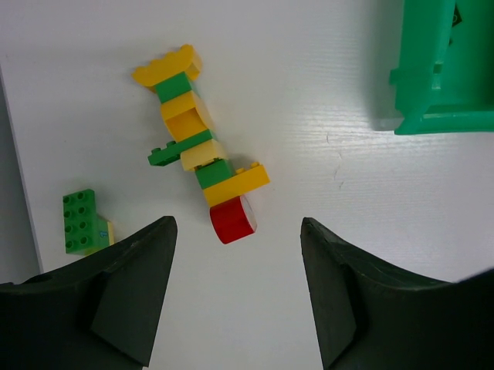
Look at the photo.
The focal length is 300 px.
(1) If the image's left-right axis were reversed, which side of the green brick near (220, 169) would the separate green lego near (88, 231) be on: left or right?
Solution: Right
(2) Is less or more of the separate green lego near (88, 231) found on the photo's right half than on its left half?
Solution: Less
